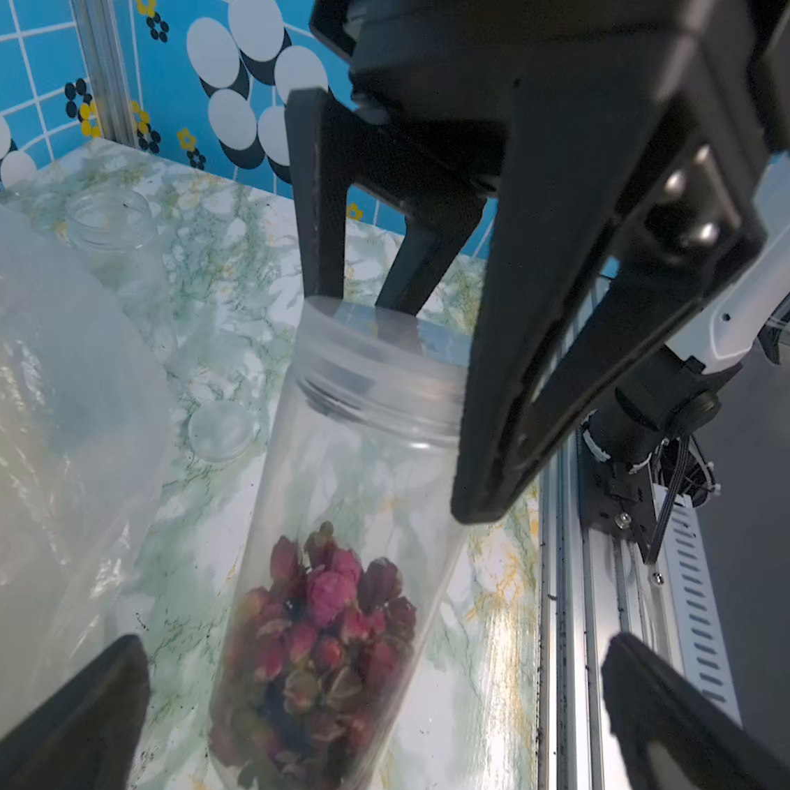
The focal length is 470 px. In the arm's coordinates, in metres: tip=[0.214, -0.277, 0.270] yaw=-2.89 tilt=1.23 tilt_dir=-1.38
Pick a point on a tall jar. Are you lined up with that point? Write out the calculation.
Tall jar: pixel (349, 507)
Where the gripper would land if it went straight down: (345, 703)
Offset right in the image ~ -0.005 m
Offset up in the image ~ 0.028 m
Image right, in the arm's axes = (cos(yaw), sin(yaw)) = (cos(-2.89), sin(-2.89)) = (-0.969, -0.249)
Image up, in the arm's axes = (-sin(yaw), cos(yaw)) = (0.249, -0.969)
Move = offset right * image right + offset up * image up = -0.005 * (-0.969, -0.249) + 0.028 * (0.249, -0.969) = (0.012, -0.026) m
Goal = tip + move = (0.214, -0.277) + (0.012, -0.026) = (0.226, -0.303) m
Distance to move = sqrt(0.012**2 + (-0.026)**2) = 0.029 m
Lined up (within 0.02 m)? 0.029 >= 0.02, so no
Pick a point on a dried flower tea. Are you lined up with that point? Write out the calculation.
Dried flower tea: pixel (319, 654)
Where the gripper would land if it went straight down: (345, 703)
Offset right in the image ~ -0.008 m
Offset up in the image ~ 0.008 m
Image right, in the arm's axes = (cos(yaw), sin(yaw)) = (cos(-2.89), sin(-2.89)) = (-0.969, -0.249)
Image up, in the arm's axes = (-sin(yaw), cos(yaw)) = (0.249, -0.969)
Move = offset right * image right + offset up * image up = -0.008 * (-0.969, -0.249) + 0.008 * (0.249, -0.969) = (0.010, -0.006) m
Goal = tip + move = (0.214, -0.277) + (0.010, -0.006) = (0.224, -0.283) m
Distance to move = sqrt(0.010**2 + (-0.006)**2) = 0.012 m
Lined up (within 0.02 m)? 0.012 < 0.02, so yes
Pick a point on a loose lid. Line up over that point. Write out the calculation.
Loose lid: pixel (220, 432)
Where the gripper would land if it went straight down: (345, 703)
Offset right in the image ~ -0.097 m
Offset up in the image ~ 0.247 m
Image right, in the arm's axes = (cos(yaw), sin(yaw)) = (cos(-2.89), sin(-2.89)) = (-0.969, -0.249)
Image up, in the arm's axes = (-sin(yaw), cos(yaw)) = (0.249, -0.969)
Move = offset right * image right + offset up * image up = -0.097 * (-0.969, -0.249) + 0.247 * (0.249, -0.969) = (0.155, -0.215) m
Goal = tip + move = (0.214, -0.277) + (0.155, -0.215) = (0.369, -0.492) m
Distance to move = sqrt(0.155**2 + (-0.215)**2) = 0.265 m
Already lined up (within 0.02 m)? 0.265 >= 0.02, so no
